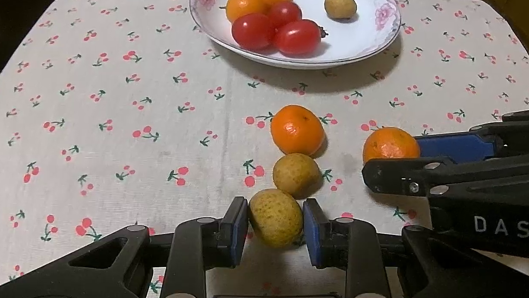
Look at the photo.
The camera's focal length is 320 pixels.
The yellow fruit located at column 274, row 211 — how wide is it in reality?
about 1.1 inches

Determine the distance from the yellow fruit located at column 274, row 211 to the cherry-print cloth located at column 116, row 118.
about 5.7 inches

